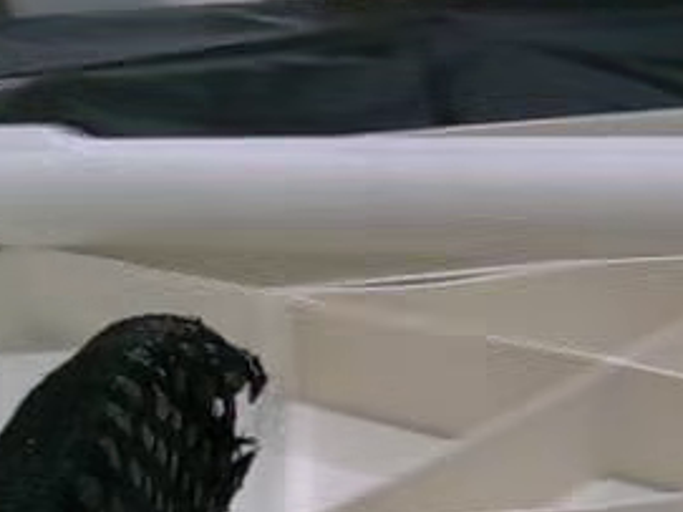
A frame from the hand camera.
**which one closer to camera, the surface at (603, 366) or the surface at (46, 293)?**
The surface at (603, 366).

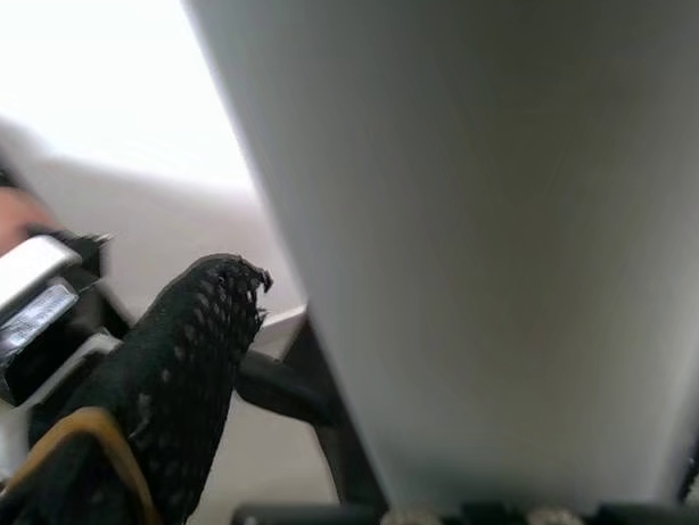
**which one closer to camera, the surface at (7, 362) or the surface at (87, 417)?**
The surface at (87, 417).

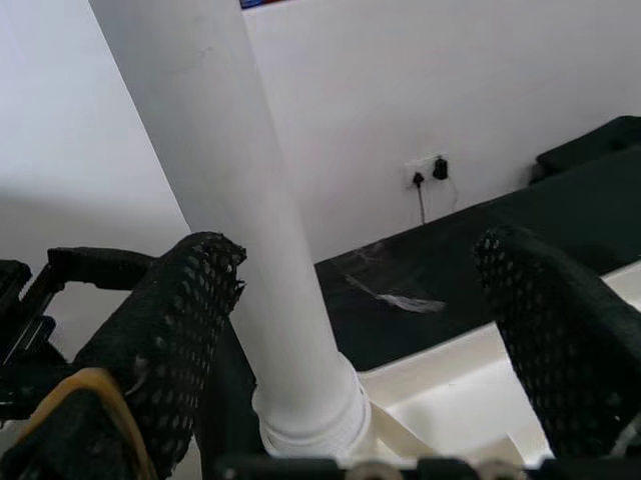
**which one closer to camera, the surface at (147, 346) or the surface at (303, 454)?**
The surface at (147, 346).

